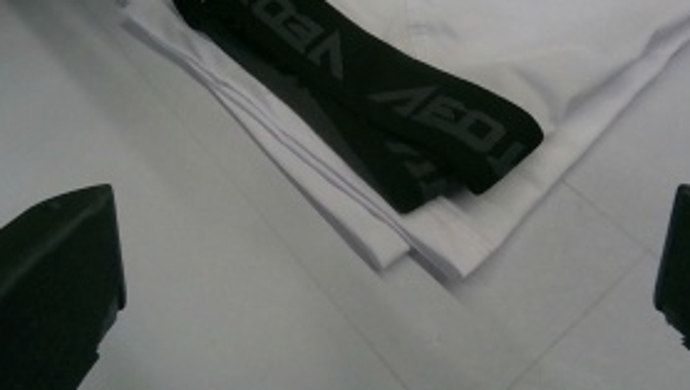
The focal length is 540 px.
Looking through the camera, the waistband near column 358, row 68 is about 21.2 centimetres away.
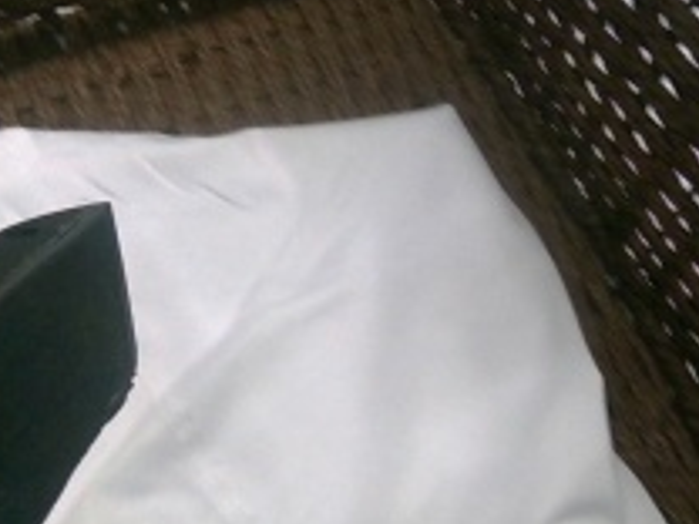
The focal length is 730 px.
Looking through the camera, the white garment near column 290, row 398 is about 20.8 centimetres away.
